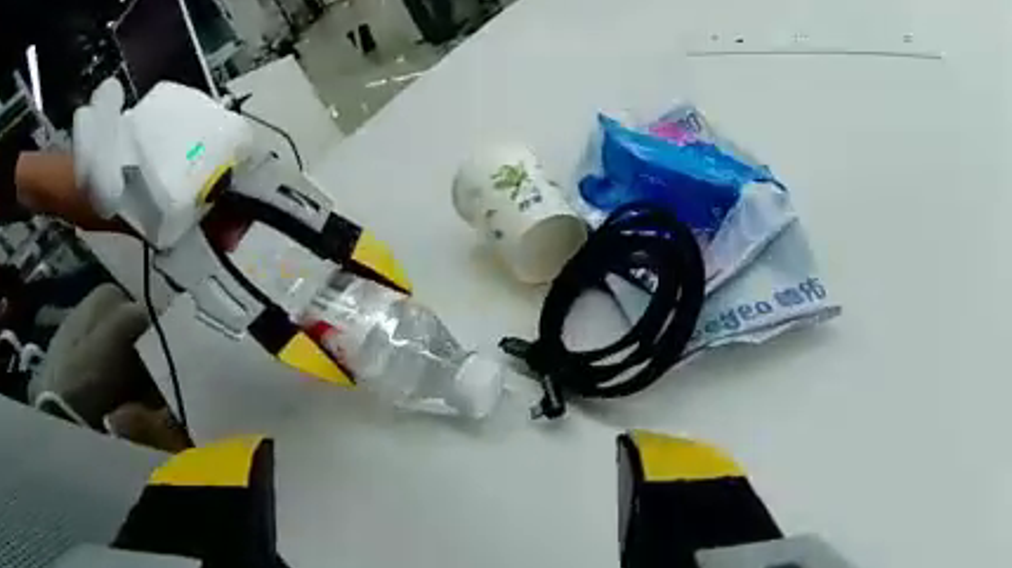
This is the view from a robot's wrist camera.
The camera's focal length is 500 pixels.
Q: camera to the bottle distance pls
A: approx. 25cm
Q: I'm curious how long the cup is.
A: approx. 9cm
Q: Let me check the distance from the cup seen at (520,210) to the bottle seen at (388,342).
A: approx. 11cm
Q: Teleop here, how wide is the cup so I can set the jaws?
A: approx. 6cm
